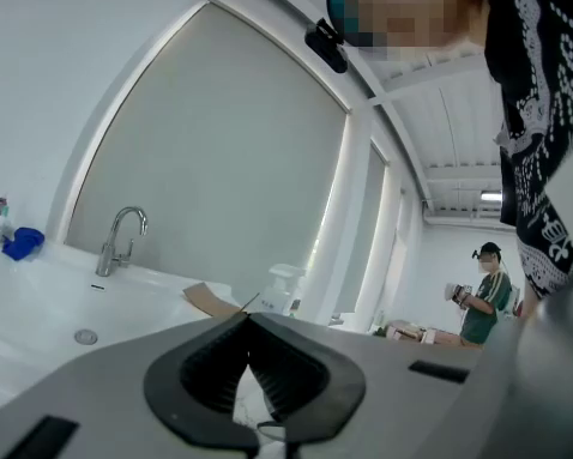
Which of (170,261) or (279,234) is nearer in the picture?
(170,261)

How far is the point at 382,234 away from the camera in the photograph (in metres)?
2.254

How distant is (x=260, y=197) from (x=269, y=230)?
0.226 meters

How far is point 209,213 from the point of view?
88.6 cm

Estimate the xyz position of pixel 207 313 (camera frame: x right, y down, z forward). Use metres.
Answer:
(-0.255, 0.288, 0.538)

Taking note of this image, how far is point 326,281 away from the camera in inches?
54.85

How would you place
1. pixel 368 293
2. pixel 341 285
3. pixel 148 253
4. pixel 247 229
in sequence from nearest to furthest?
pixel 148 253 → pixel 247 229 → pixel 341 285 → pixel 368 293

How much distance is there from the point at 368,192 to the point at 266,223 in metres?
1.486

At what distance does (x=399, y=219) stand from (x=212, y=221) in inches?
114.84

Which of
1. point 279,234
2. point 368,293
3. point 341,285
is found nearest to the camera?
point 279,234

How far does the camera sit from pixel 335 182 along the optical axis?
63.31 inches

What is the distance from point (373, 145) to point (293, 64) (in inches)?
55.95

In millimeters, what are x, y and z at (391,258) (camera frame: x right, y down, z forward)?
(1637, 441, 2708)

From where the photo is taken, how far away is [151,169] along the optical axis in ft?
2.177

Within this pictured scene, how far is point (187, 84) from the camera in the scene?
27.90 inches

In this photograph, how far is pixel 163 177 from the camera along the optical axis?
2.319 ft

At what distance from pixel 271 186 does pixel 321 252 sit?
2.278 ft

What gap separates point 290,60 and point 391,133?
1.584 meters

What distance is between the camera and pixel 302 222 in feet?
4.528

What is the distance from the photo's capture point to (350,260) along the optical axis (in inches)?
75.56

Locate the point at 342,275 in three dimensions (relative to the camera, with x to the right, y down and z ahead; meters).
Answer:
(0.465, 0.373, 1.484)

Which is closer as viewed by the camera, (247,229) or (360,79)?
(247,229)

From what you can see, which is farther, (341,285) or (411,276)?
(411,276)
